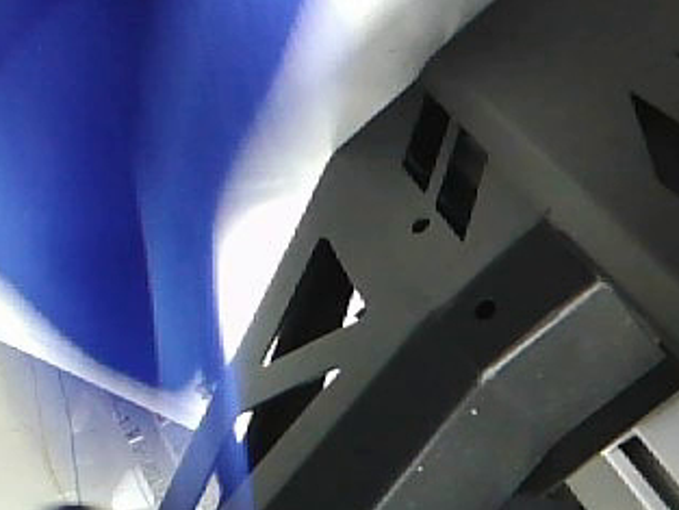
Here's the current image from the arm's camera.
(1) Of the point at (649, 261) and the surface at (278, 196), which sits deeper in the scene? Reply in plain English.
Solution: Between the point at (649, 261) and the surface at (278, 196), the greater distance from the camera belongs to the surface at (278, 196).
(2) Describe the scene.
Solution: A dark grey structure with angular cut-outs and round holes fills much of the right side, seen at a tilt. Large, blurry blue and white shapes fill the upper left. A pale surface with thin dark lines shows at the lower left.
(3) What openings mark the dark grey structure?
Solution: It has angular cut-outs and small round holes.
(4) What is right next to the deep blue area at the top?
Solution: A bright white, blurry area
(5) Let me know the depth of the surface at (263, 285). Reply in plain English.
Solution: The range from the camera to the surface at (263, 285) is 46.1 centimetres.
